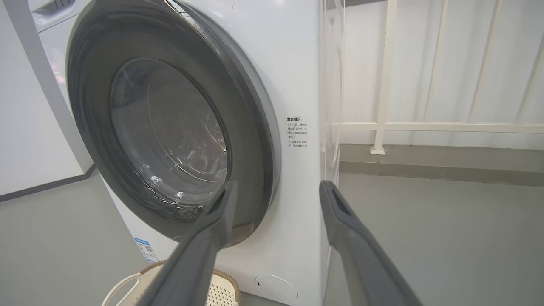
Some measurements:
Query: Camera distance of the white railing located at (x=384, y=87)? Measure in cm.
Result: approximately 90.1 cm
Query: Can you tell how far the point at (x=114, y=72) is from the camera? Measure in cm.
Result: approximately 35.9 cm
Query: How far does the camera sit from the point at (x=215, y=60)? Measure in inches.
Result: approximately 9.8 in
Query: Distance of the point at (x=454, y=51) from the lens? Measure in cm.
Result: approximately 80.3 cm
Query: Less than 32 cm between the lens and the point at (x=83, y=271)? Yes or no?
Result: no
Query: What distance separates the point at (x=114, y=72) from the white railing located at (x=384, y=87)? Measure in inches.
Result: approximately 37.7 in
